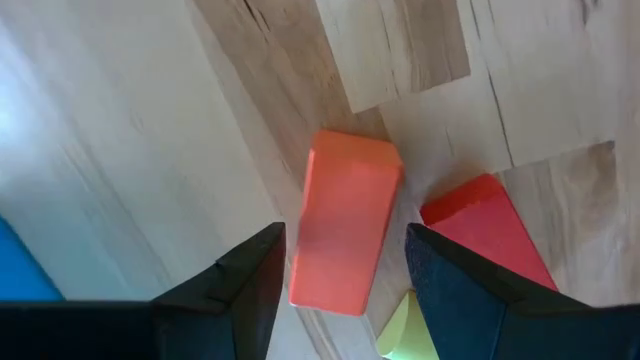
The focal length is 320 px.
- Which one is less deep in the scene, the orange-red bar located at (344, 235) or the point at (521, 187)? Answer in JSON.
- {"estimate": "orange-red bar located at (344, 235)"}
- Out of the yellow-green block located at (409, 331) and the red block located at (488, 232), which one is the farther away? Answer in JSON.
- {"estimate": "yellow-green block"}
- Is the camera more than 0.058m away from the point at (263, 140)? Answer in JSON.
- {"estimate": true}
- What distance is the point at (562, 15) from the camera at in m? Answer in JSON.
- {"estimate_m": 0.105}
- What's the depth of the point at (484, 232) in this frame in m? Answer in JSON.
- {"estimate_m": 0.119}
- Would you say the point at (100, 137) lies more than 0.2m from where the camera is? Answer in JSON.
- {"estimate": false}
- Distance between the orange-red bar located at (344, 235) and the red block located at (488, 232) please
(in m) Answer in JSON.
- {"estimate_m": 0.056}
